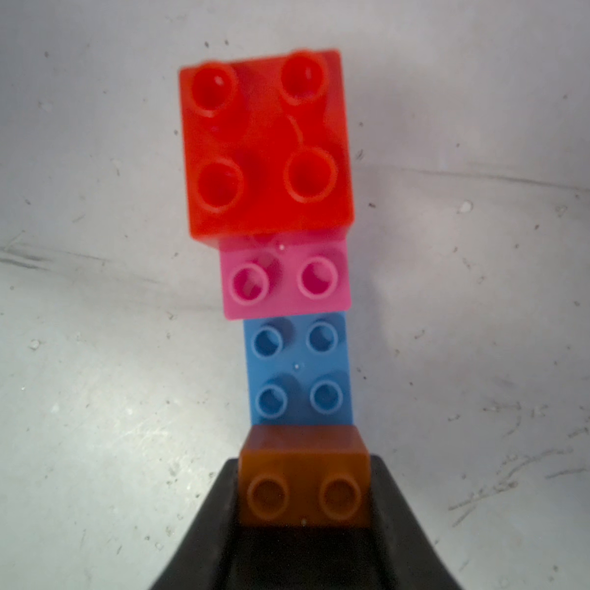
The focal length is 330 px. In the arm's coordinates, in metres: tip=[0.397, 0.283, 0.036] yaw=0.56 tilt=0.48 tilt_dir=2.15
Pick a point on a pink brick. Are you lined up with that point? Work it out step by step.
Pink brick: pixel (284, 273)
Spot straight below the gripper: (302, 477)
Error right in the picture ~ -0.004 m
Error up in the picture ~ 0.053 m
Picture right, in the arm's axes = (cos(yaw), sin(yaw)) = (cos(0.56), sin(0.56)) = (0.847, 0.531)
Picture up, in the arm's axes = (-sin(yaw), cos(yaw)) = (-0.531, 0.847)
Move = error right * picture right + error up * picture up = -0.004 * (0.847, 0.531) + 0.053 * (-0.531, 0.847) = (-0.032, 0.043) m
Target = tip + move = (0.397, 0.283) + (-0.032, 0.043) = (0.365, 0.326) m
Length of the move = sqrt((-0.032)**2 + 0.043**2) = 0.054 m
Lined up (within 0.02 m)? 0.054 >= 0.02, so no
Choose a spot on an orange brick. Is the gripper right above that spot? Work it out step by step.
Orange brick: pixel (304, 468)
Spot straight below the gripper: (302, 477)
Error right in the picture ~ 0.000 m
Error up in the picture ~ 0.012 m
Picture right, in the arm's axes = (cos(yaw), sin(yaw)) = (cos(0.56), sin(0.56)) = (0.847, 0.531)
Picture up, in the arm's axes = (-sin(yaw), cos(yaw)) = (-0.531, 0.847)
Move = error right * picture right + error up * picture up = 0.000 * (0.847, 0.531) + 0.012 * (-0.531, 0.847) = (-0.006, 0.010) m
Target = tip + move = (0.397, 0.283) + (-0.006, 0.010) = (0.391, 0.293) m
Length of the move = sqrt((-0.006)**2 + 0.010**2) = 0.012 m
Lined up (within 0.02 m)? 0.012 < 0.02, so yes
